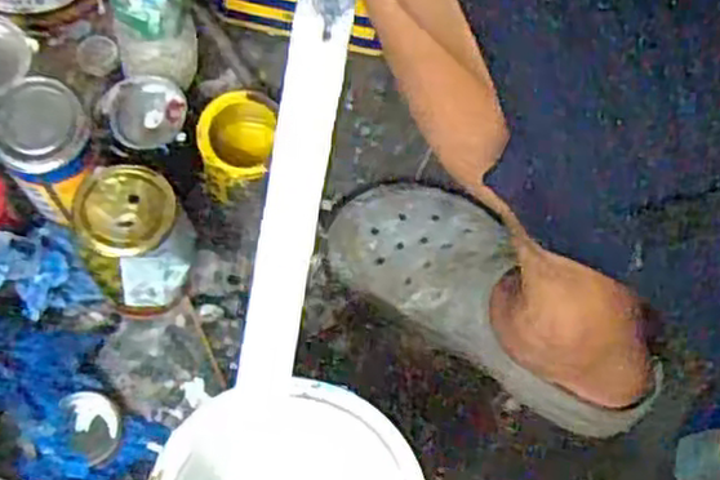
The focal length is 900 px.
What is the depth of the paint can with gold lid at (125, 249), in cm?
69.8
